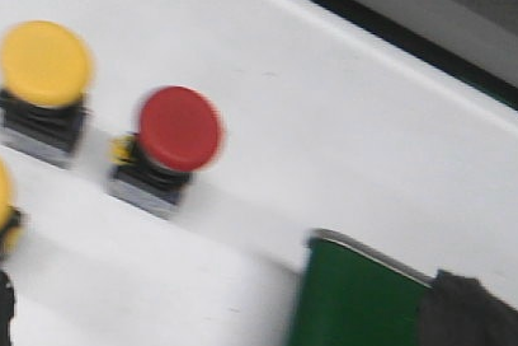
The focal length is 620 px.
Question: In the real world, how wide is the red button at x=179, y=125?
Answer: The red button at x=179, y=125: about 35 millimeters.

Question: how wide would u say the yellow button at x=47, y=65 is
Answer: Close to 37 millimeters.

Question: Camera distance of the yellow button at x=47, y=65?
Answer: It's about 253 millimeters away.

Question: Guess how far the red button at x=179, y=125 is from the lens.
Answer: Its depth is about 261 millimeters.

